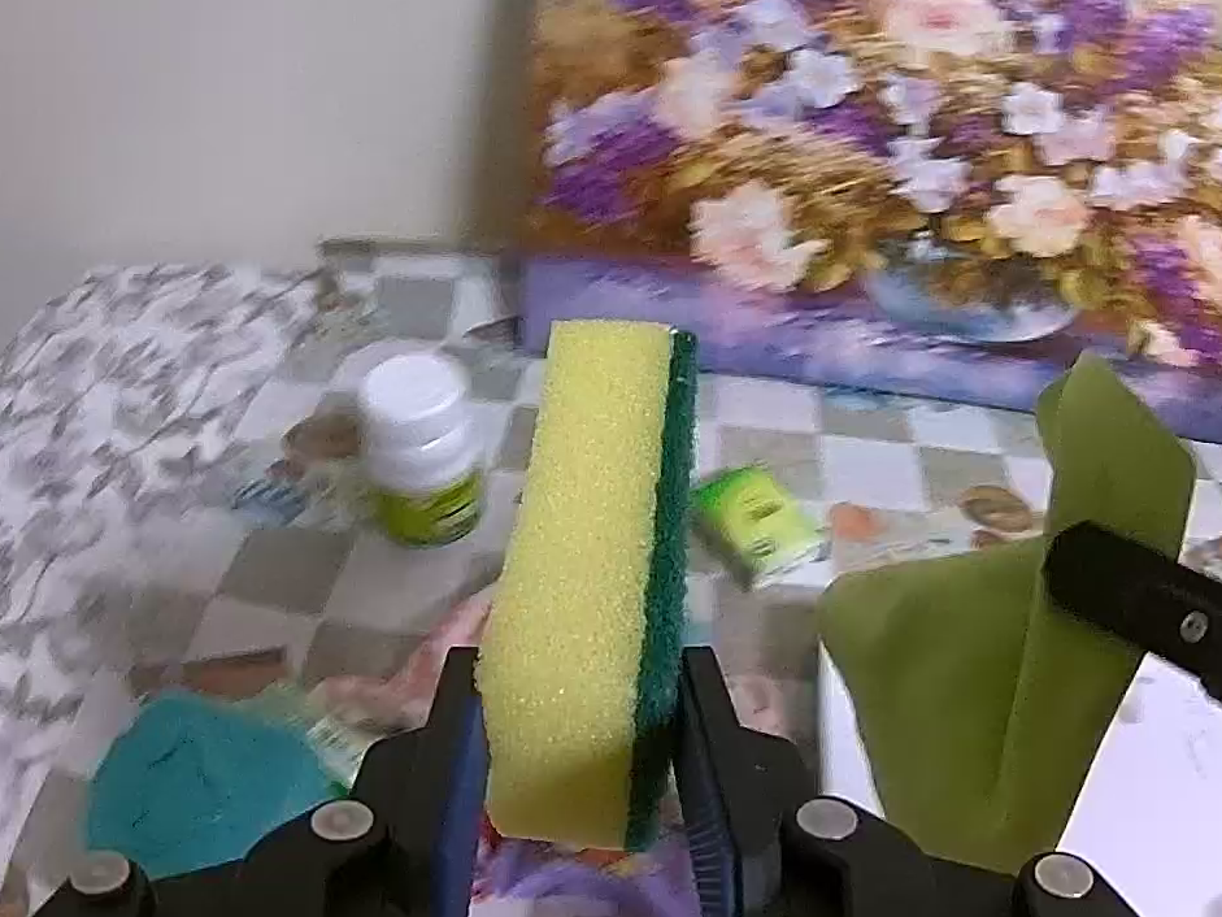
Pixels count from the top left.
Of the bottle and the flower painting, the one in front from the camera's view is the bottle.
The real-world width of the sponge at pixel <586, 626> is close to 29 mm.
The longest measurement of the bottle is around 100 mm.
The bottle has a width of 57 mm.
